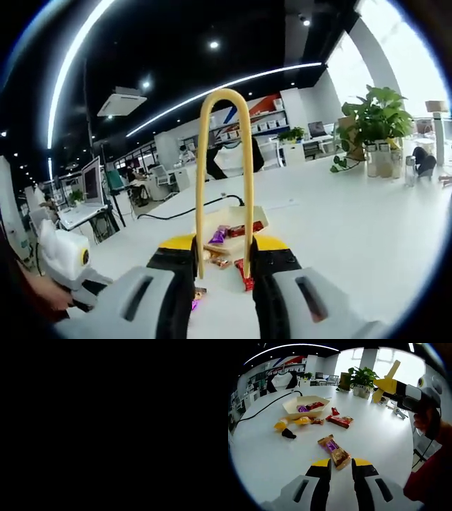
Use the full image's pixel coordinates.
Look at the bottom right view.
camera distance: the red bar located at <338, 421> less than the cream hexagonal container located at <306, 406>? Yes.
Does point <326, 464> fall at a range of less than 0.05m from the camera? No.
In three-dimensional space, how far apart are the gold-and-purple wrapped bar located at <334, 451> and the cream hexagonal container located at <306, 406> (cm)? I'd say 23.4cm.
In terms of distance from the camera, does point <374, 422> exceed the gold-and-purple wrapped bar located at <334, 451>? Yes.
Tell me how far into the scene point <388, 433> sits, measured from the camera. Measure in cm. Maybe 26.3cm.
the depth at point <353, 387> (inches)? Looks like 28.5in.
